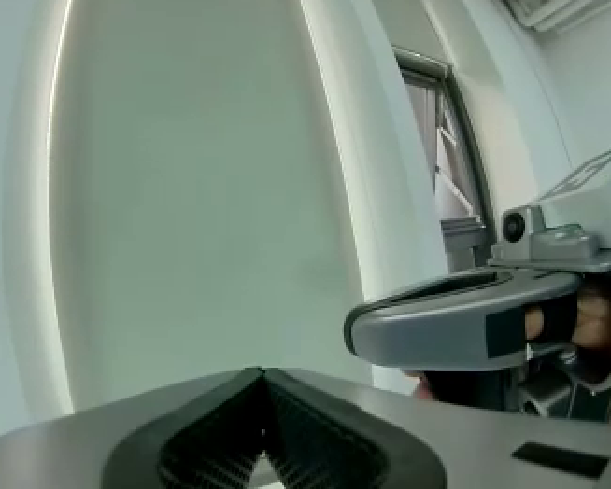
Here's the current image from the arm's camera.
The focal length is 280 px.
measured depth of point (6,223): 11.7 in
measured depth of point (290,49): 28.1 in
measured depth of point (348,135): 27.8 in
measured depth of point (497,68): 37.6 in
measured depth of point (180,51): 22.5 in
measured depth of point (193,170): 22.7 in
